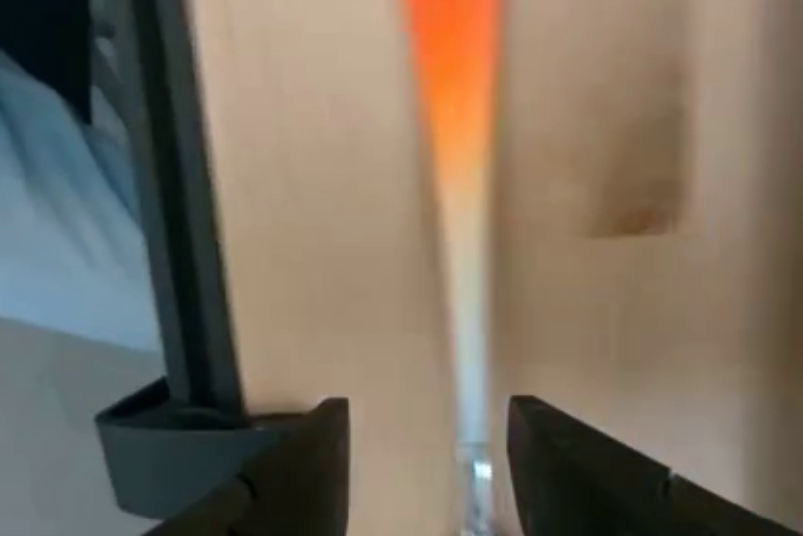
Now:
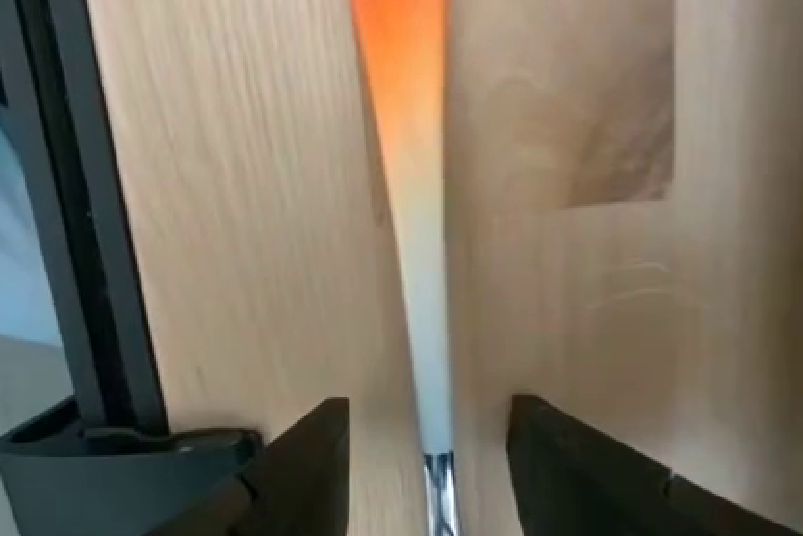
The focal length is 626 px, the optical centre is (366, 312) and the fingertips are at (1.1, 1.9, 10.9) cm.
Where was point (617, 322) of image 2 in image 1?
[634, 331]
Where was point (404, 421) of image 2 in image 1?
[446, 408]
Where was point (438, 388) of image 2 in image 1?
[476, 380]
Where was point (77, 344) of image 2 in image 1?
[172, 333]
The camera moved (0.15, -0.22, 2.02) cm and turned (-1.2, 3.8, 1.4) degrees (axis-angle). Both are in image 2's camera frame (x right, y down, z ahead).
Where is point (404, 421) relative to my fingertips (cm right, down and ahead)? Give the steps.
In image 1: (446, 408)
Lens distortion: small
Without the rotation = (446, 408) rotated by (1.2, -3.8, -1.4) degrees = (406, 393)
Disparity in y = 393 - 421 = -28 px
Pixels from centre = 393 - 312 = 81 px
Depth = (focal length * move down - pixels from centre * move ahead) / disparity = (626 * (-0.22) - 81 * 2.02) / (-28) = (-137.72 - 163.62) / (-28) = -301.34 / (-28) = 10.8 cm
Right of the camera = (x - centre x) * depth / focal length = (404 - 366) * 10.8 / 626 = 0.7 cm
Down from the camera = (y - centre y) * depth / focal length = (421 - 312) * 10.8 / 626 = 1.9 cm
Offset = (right, down, depth) - fingertips = (0.7, 1.9, 10.8) - (1.1, 1.9, 10.9) = (-0.4, 0.0, -0.1) cm
Between the fingers? yes
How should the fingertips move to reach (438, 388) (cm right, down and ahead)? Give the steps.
In image 1: (476, 380)
Lens distortion: small
Without the rotation = (476, 380) rotated by (1.2, -3.8, -1.4) degrees = (435, 364)
Disparity in y = 364 - 388 = -24 px
Pixels from centre = 364 - 312 = 52 px
Depth = (focal length * move down - pixels from centre * move ahead) / disparity = (626 * (-0.22) - 52 * 2.02) / (-24) = (-137.72 - 105.04) / (-24) = -242.76 / (-24) = 10.1 cm
Right of the camera = (x - centre x) * depth / focal length = (438 - 366) * 10.1 / 626 = 1.2 cm
Down from the camera = (y - centre y) * depth / focal length = (388 - 312) * 10.1 / 626 = 1.2 cm
Offset = (right, down, depth) - fingertips = (1.2, 1.2, 10.1) - (1.1, 1.9, 10.9) = (0.1, -0.7, -0.8) cm
Between the fingers? yes
